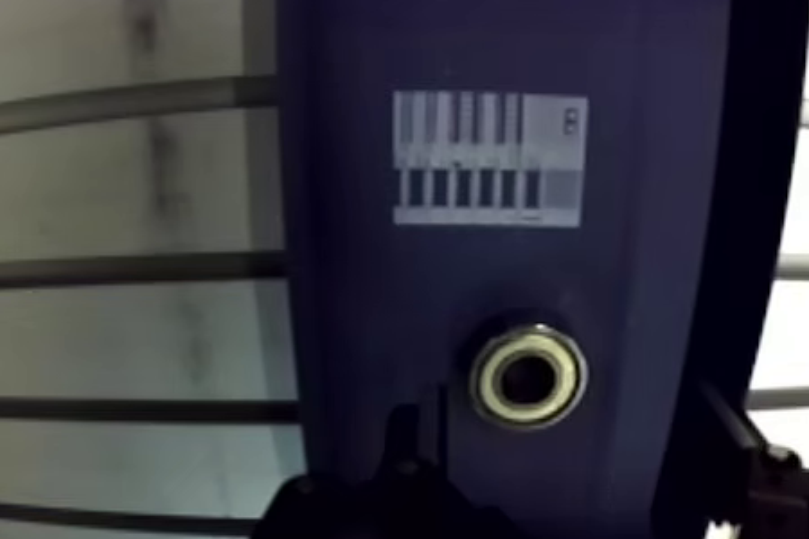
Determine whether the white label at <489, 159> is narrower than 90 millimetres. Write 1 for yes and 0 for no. 1
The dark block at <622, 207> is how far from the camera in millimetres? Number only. 184
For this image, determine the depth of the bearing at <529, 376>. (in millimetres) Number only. 202
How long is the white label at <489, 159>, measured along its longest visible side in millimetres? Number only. 51
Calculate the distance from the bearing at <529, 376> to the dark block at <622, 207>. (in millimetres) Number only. 56
